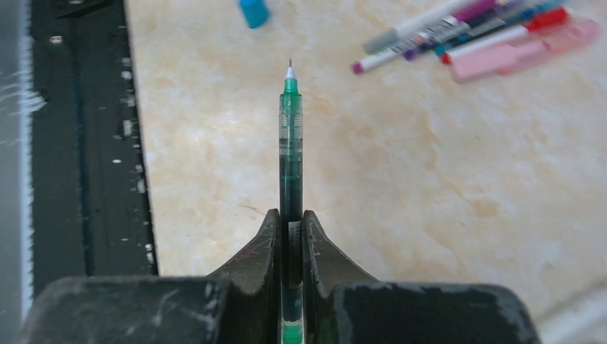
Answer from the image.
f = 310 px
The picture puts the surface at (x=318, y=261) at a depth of 3.4in.
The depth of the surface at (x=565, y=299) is 8.6in.
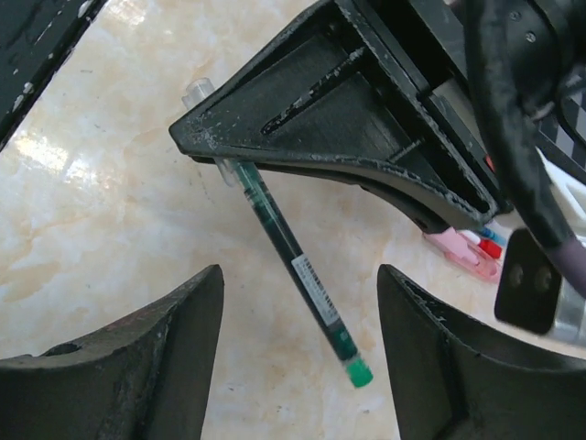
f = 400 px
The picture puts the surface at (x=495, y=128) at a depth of 3.0in.
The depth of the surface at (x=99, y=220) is 9.2in.
